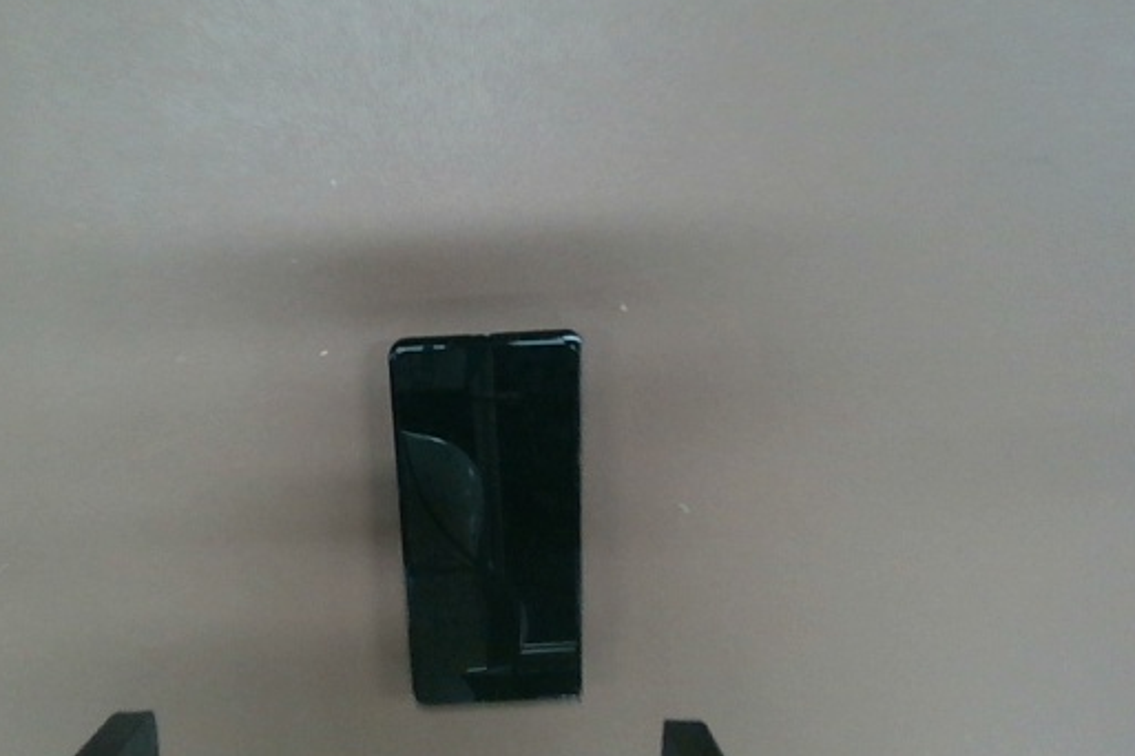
1. How wide should I open the fingers to get around the slim black glossy rectangular phone @ column 485, row 407, in centimeters? No need to be exact. Return JSON.
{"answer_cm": 7}
2. How far from the camera would you say the slim black glossy rectangular phone @ column 485, row 407 is, in centimeters? No need to be exact. Return JSON.
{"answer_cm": 32}
